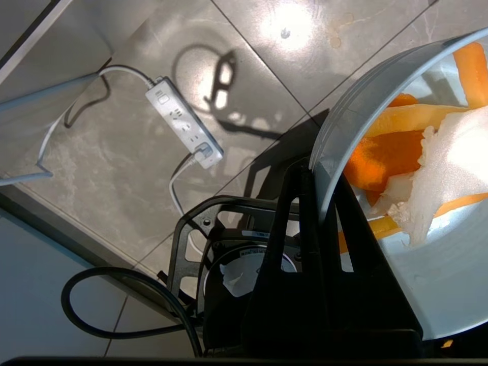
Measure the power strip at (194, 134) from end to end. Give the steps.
Real span ≈ 20.9 cm
Endpoints: (155, 85), (216, 162)
Apparent span = √((216 − 155)² + (162 − 85)²) = 98 px
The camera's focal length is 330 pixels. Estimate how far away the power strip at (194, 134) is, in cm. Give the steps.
Distance = focal length × real span ÷ apparent span = 330 × 20.9 ÷ 98 = 70.4 cm
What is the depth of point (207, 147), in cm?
75.9
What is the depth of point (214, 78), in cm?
72.8
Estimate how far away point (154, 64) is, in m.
0.70
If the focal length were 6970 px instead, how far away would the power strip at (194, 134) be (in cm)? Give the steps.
Distance = focal length × real span ÷ apparent span = 6970 × 20.9 ÷ 98 = 1486.5 cm
